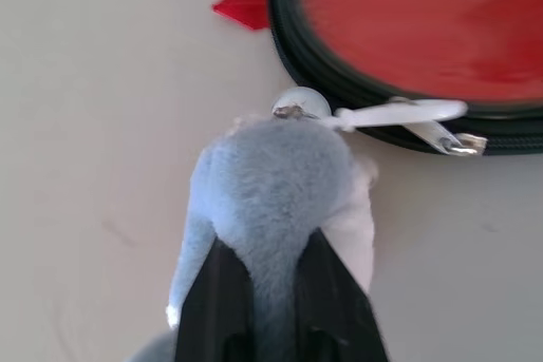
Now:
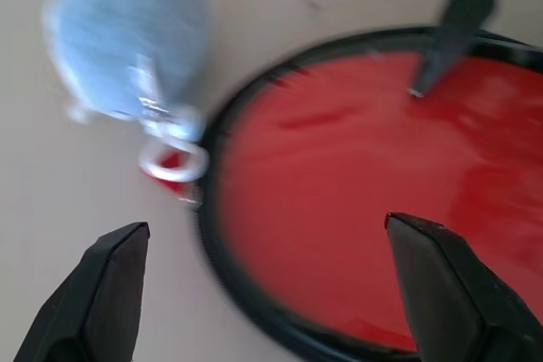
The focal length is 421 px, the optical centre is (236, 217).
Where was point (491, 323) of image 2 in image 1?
on the gripper
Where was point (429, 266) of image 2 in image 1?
on the gripper
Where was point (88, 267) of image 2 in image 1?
on the gripper
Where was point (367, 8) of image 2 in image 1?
out of view
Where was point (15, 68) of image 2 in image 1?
out of view
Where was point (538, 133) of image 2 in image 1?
out of view
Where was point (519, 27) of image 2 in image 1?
out of view
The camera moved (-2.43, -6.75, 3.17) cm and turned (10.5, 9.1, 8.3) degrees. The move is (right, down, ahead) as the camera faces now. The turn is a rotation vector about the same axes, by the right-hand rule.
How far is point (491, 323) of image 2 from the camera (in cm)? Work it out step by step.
In image 1: it moves with the camera, so can't triangulate
Depth by eye ≈ 7.2 cm
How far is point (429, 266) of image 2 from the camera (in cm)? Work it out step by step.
In image 1: it moves with the camera, so can't triangulate
Depth by eye ≈ 9.6 cm
